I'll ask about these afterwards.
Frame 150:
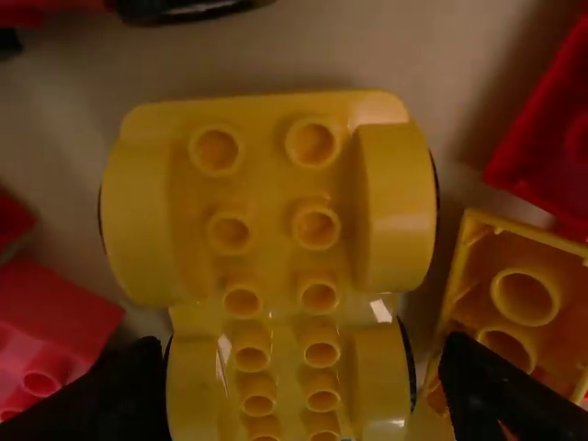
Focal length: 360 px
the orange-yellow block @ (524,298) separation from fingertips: 5.5 cm
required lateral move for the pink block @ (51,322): left
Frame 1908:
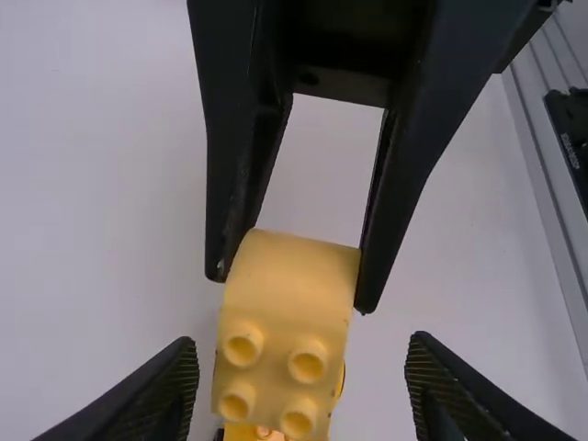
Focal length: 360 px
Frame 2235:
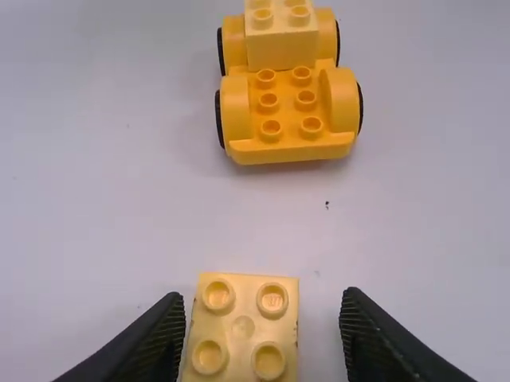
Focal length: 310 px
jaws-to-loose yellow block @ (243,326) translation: left 0.6 cm, then down 0.1 cm, then back 0.7 cm
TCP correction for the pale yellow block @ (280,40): right 0.8 cm, then up 7.3 cm
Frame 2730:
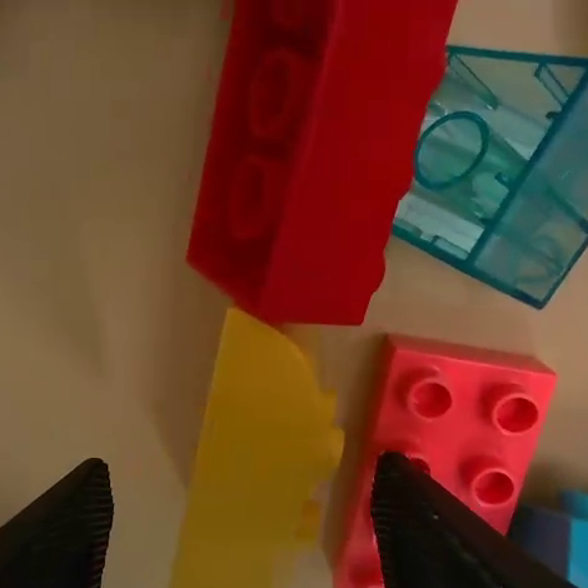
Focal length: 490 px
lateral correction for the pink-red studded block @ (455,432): right
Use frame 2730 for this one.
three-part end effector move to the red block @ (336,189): right 1.3 cm, then up 5.7 cm, then back 0.2 cm
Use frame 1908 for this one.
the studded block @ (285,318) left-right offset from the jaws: left 0.4 cm
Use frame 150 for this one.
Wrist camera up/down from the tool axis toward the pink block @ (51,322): up
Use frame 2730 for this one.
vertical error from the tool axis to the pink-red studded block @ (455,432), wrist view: up 0.8 cm
